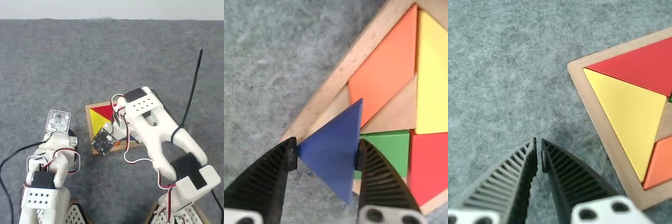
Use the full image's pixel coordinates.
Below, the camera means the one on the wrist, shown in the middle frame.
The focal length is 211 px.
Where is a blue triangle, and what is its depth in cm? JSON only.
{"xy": [333, 151], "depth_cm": 11.7}
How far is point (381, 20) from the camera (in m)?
0.108
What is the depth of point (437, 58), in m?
0.112
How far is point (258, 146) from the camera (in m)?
0.161
